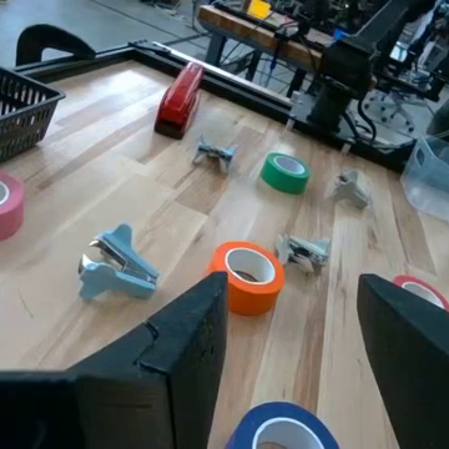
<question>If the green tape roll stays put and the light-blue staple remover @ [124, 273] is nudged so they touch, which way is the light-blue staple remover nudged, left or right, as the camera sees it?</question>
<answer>right</answer>
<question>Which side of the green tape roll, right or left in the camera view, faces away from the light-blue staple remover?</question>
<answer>right</answer>
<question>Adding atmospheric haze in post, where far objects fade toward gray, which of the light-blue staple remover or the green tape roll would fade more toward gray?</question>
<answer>the green tape roll</answer>
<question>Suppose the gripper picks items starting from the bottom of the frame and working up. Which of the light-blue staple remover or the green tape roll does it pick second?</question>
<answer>the green tape roll</answer>
